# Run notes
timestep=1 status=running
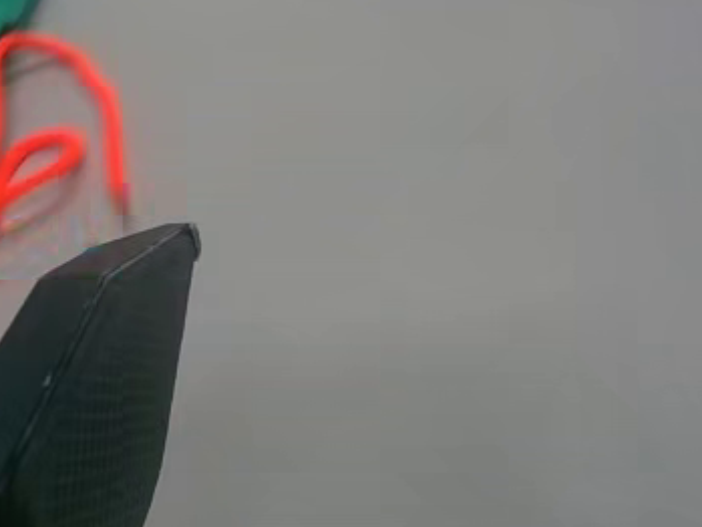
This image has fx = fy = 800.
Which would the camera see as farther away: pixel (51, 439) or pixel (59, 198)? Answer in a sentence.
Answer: Pixel (59, 198) is further away.
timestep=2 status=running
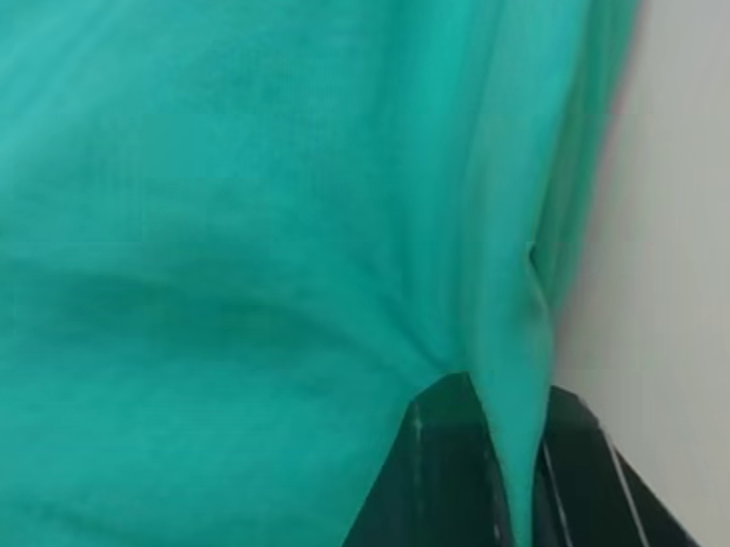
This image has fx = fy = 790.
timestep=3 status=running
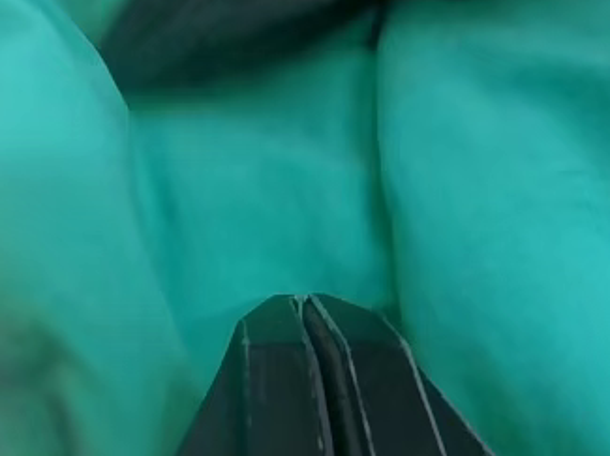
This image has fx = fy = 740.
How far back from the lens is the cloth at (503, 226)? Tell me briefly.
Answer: Estimated at 3.8 inches.
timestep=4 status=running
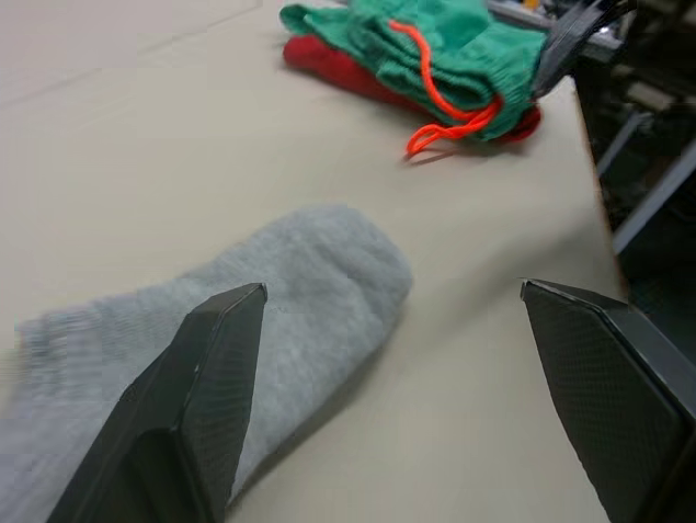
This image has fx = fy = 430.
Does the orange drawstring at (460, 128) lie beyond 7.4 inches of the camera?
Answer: yep
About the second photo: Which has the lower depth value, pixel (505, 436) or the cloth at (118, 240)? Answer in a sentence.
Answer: The closer one is pixel (505, 436).
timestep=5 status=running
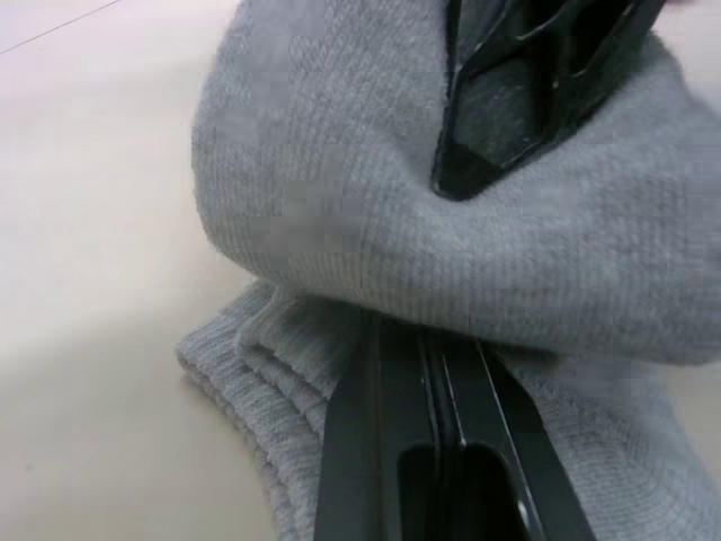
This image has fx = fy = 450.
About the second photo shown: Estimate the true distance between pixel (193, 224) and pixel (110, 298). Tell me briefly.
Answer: Roughly 0.6 inches.
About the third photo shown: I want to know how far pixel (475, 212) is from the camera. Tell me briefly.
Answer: 3.9 inches from the camera.
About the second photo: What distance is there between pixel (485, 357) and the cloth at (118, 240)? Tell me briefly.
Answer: Just about 2.1 inches.
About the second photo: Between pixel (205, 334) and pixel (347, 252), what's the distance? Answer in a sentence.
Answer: The distance is about 0.8 inches.
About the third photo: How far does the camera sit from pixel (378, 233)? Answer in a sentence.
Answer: Its depth is about 4.2 inches.
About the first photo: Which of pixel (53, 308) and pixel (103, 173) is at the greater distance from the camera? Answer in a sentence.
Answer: Pixel (103, 173) is the more distant one.
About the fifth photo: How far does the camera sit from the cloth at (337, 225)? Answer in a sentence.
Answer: I'd say 2.3 inches.
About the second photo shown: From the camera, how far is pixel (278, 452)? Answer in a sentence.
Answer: Its depth is about 3.7 inches.
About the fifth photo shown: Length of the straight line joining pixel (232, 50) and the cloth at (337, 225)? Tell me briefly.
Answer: Just about 1.2 inches.
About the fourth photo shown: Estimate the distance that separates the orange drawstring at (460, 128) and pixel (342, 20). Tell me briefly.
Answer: Around 6.8 inches, point to point.
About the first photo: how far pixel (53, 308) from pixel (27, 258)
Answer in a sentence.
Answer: It comes to 6.4 inches.
